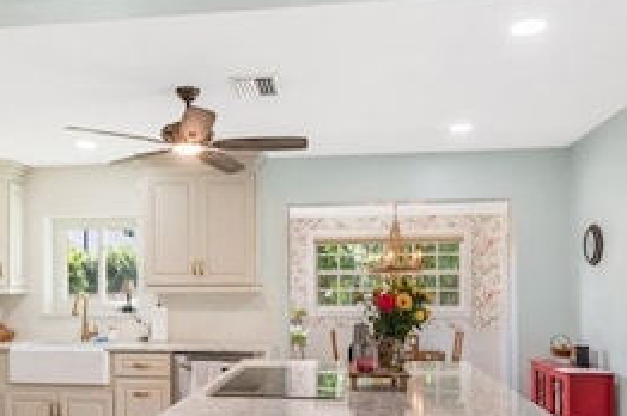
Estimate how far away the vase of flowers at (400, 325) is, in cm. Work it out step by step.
Opposite edges: (397, 274), (397, 370)
Physical size ≈ 38.5 cm
Apparent size = 370 − 274 = 96 px
Focal length ≈ 650 px
Depth = focal length × physical size / apparent size = 650 × 38.5 / 96 = 260.7 cm
